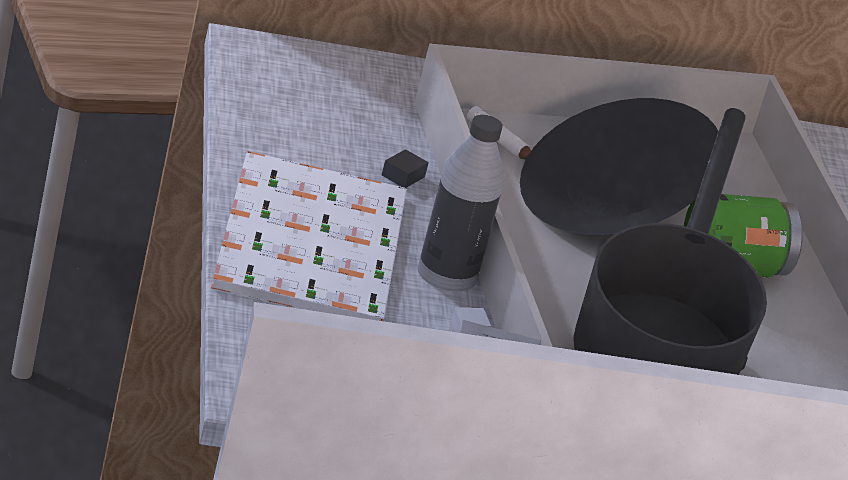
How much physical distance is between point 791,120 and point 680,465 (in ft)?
2.920

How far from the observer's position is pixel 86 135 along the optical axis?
15.670ft

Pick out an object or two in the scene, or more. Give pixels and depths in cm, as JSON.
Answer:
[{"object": "book", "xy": [310, 238], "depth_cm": 306.2}, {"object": "plate", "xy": [618, 166], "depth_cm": 326.0}]

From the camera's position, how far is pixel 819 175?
128.89 inches

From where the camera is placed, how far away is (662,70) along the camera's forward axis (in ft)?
11.120

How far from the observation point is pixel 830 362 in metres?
3.098

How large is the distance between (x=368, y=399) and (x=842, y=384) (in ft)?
2.420

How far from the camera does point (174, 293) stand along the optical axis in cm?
367.9

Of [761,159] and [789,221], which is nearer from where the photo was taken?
[789,221]

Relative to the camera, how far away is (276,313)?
2452mm

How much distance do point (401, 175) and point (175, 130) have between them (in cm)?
44.5

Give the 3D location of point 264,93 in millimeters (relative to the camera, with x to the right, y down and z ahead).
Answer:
(-170, -157, 3305)

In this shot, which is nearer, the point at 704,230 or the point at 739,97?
the point at 704,230

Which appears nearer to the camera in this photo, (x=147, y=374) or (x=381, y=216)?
(x=381, y=216)

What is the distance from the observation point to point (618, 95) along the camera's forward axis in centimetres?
339.7

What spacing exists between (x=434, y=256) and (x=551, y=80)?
394mm

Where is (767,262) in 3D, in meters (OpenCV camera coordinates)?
(0.351, 0.023, 3.160)

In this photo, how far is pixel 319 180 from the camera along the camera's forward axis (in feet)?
10.359
